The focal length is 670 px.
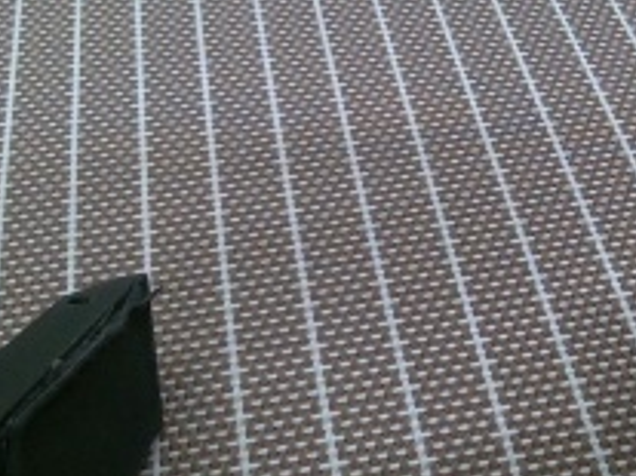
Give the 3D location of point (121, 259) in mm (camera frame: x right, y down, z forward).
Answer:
(-33, 4, 117)

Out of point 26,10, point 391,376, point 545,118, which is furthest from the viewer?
point 26,10

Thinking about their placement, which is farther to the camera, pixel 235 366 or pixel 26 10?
pixel 26 10

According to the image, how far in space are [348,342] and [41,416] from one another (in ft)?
0.169

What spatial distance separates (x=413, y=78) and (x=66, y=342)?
8.8cm

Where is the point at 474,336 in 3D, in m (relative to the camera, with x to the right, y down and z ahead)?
(0.025, 0.016, 0.104)

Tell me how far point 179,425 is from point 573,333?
6.3cm

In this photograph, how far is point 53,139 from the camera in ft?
0.433

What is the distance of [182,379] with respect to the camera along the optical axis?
104 millimetres

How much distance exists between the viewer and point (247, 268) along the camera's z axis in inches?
4.49

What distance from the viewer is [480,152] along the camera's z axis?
0.124 meters

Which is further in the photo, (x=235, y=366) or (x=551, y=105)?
(x=551, y=105)

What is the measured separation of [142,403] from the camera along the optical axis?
0.278ft

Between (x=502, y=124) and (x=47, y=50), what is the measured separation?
95 millimetres

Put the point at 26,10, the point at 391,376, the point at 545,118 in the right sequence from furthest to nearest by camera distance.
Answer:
the point at 26,10 > the point at 545,118 > the point at 391,376

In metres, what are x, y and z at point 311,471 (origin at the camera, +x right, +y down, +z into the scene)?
(-0.001, 0.034, 0.095)

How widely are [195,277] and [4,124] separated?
0.053 m

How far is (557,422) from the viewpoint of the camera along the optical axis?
0.096 meters

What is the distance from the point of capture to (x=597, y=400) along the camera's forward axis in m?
0.097

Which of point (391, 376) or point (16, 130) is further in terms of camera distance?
point (16, 130)

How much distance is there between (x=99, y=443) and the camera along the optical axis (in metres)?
0.074

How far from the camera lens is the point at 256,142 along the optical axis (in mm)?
128

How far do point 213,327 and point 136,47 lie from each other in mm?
68
